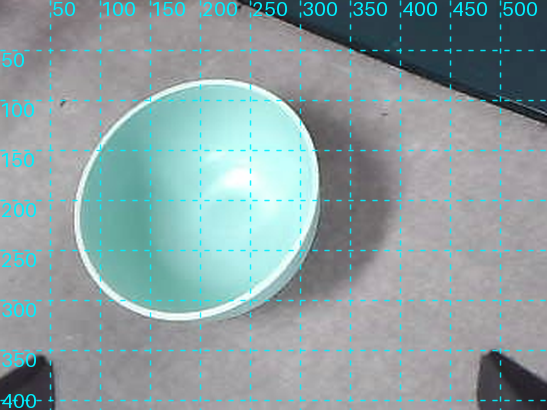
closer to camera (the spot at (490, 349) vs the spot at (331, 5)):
The spot at (490, 349)
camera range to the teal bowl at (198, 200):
39.3 centimeters
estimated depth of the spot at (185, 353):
38.0 centimeters
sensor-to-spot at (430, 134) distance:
38.8 centimeters
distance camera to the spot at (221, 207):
39.2 centimeters
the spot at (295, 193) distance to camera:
36.9 centimeters
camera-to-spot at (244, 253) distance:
37.8 centimeters
